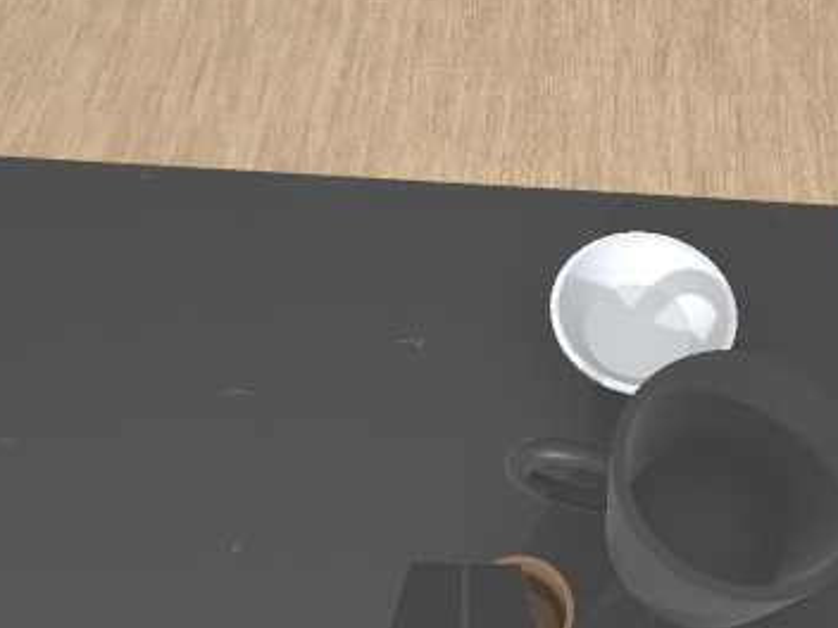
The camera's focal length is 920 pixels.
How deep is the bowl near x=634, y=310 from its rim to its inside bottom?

about 2cm

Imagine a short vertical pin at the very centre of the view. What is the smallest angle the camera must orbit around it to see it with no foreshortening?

about 61°

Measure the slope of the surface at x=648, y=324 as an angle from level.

about 0°

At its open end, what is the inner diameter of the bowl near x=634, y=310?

about 7cm

